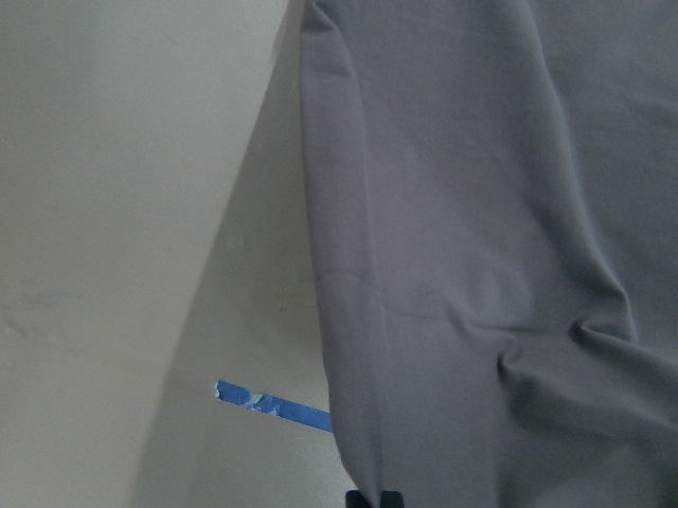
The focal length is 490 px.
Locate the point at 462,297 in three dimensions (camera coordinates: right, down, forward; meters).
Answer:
(0.063, 0.021, 0.254)

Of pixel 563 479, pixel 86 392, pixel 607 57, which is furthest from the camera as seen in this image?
pixel 607 57

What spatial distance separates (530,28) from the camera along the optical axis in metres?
0.281

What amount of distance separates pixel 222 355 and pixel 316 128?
0.431 ft

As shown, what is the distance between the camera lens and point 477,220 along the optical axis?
27.2 centimetres

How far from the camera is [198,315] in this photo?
0.267m

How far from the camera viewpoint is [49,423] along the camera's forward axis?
256 millimetres

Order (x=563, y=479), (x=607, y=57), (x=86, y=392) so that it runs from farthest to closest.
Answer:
(x=607, y=57) → (x=86, y=392) → (x=563, y=479)

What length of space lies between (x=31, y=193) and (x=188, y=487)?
0.176m

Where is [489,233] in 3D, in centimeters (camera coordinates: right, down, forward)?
(8.3, -1.3, 27.1)

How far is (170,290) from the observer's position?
0.867 ft

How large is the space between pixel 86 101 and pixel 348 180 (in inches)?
5.76

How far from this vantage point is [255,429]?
0.273 meters

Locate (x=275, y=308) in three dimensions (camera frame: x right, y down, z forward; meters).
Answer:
(-0.035, 0.029, 0.274)

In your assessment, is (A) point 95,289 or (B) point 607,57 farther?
(B) point 607,57

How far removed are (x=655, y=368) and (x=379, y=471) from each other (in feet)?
0.565

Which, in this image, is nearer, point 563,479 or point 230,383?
point 563,479

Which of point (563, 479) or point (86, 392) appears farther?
point (86, 392)

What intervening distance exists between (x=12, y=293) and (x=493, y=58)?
28.8cm

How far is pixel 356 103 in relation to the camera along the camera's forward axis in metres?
0.253

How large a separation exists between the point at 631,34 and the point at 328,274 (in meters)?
0.254

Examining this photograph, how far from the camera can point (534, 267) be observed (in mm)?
273

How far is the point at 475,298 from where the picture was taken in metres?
0.256
